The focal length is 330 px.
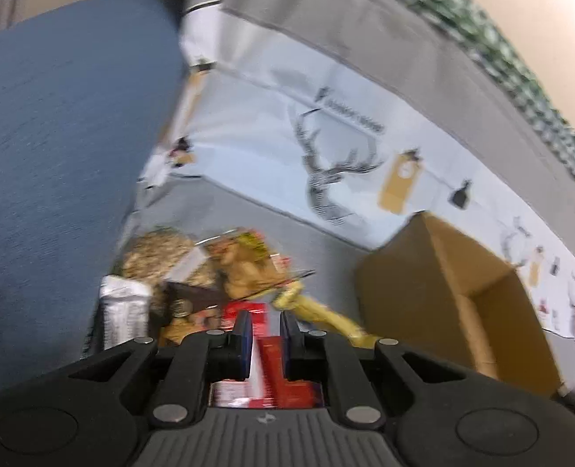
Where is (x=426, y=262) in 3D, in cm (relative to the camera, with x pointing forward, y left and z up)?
(33.2, -15.0, -3.1)

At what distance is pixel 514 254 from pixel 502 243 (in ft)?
0.237

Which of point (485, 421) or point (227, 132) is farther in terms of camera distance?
point (227, 132)

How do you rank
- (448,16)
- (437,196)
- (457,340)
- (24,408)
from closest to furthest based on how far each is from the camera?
1. (24,408)
2. (457,340)
3. (448,16)
4. (437,196)

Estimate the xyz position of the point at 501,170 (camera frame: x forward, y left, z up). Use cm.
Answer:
(62.6, -49.0, 14.5)

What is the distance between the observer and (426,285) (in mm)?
320

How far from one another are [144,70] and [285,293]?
235mm

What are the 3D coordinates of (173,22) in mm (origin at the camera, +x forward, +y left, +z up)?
(289, 121, 232)

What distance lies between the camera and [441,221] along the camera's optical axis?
0.385m

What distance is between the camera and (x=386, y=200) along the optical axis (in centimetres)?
57.4

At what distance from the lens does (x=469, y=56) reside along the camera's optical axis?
480mm

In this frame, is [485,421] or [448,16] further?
[448,16]

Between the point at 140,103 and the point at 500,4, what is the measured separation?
85.2 cm

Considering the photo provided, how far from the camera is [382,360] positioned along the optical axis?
86 mm

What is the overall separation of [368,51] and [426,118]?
0.542 ft

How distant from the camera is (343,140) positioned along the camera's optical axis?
0.529 metres

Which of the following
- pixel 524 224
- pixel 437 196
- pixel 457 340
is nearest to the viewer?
pixel 457 340

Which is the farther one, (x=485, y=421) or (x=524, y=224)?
(x=524, y=224)

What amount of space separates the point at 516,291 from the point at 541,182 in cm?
43.5

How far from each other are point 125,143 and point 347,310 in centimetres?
29.3

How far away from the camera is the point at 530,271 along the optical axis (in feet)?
2.499

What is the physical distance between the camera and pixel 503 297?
0.472 meters

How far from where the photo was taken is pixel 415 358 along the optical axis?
0.084 meters
